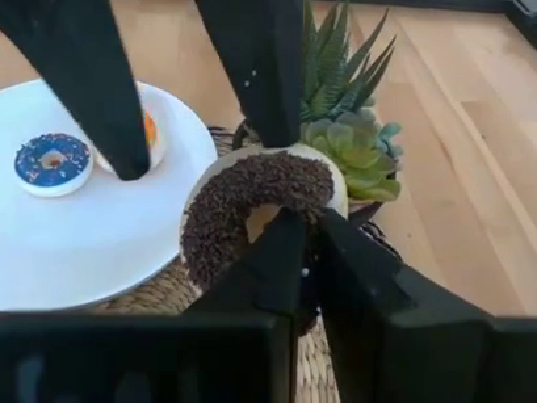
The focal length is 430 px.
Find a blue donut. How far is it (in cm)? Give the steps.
Location: (53, 159)
Opposite edges: (16, 160), (89, 160)
Size in the image = 89 − 16 = 73 px
Actual size ≈ 4.7 cm
Distance from the camera = focal length × actual size / size in the image = 430 × 4.7 / 73 = 27.7 cm
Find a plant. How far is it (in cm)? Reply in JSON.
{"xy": [347, 139], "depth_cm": 24.5}
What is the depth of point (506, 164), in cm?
37.2
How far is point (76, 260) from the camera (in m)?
0.256
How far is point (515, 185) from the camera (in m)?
0.356
